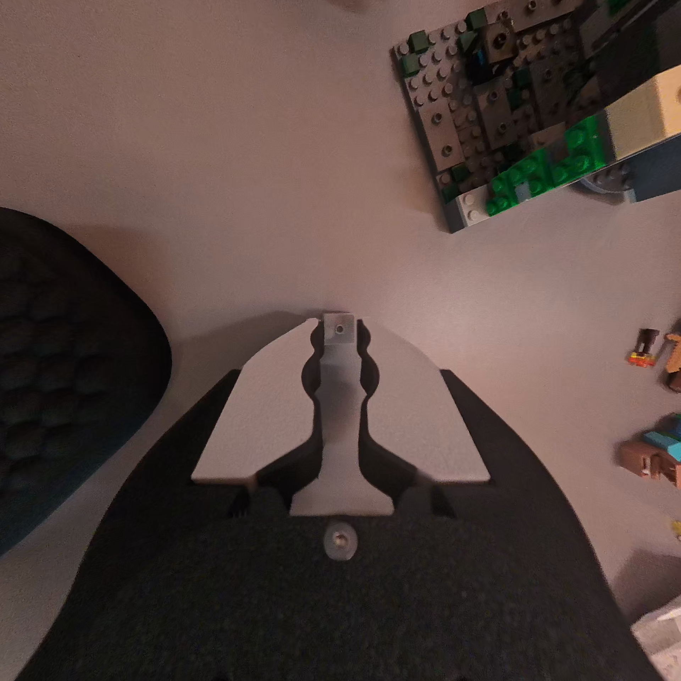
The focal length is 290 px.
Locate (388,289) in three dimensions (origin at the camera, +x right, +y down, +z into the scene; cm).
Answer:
(2.7, -2.9, 16.3)

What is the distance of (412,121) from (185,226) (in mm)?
131

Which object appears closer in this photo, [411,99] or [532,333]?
[411,99]

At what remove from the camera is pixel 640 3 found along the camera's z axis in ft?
0.41

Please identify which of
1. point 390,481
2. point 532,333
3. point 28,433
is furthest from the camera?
point 532,333

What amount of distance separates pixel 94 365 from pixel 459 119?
0.714ft

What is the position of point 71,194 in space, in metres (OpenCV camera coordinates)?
(-0.129, -0.070, 0.137)

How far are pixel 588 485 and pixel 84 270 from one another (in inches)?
12.79

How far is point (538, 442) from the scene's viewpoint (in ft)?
0.61

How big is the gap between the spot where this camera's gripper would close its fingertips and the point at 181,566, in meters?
0.11

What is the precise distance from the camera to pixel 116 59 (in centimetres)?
13.2

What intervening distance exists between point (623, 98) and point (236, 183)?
0.490ft

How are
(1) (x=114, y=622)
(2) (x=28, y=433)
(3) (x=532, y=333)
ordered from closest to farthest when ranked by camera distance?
(1) (x=114, y=622) < (2) (x=28, y=433) < (3) (x=532, y=333)

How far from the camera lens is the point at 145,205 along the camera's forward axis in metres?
0.14

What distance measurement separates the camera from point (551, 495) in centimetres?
6.0

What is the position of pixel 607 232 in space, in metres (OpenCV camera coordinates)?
(0.162, -0.065, 0.174)

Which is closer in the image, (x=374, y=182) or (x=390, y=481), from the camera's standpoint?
(x=390, y=481)

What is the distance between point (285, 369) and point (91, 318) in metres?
0.10

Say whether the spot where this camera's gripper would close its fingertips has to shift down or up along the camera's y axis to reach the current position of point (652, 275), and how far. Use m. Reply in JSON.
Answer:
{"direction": "up", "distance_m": 0.033}

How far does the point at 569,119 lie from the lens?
0.15 m

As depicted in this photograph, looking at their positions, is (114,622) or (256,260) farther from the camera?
(256,260)

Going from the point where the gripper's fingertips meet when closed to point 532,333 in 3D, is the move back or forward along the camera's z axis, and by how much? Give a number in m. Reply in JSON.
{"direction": "forward", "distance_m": 0.033}

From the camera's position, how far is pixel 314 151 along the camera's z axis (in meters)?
0.15

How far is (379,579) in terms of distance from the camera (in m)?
0.04

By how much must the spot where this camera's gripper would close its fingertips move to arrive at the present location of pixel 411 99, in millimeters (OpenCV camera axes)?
(37, -116, 3)

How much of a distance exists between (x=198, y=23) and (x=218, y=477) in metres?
0.20

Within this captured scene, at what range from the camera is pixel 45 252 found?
0.414 ft
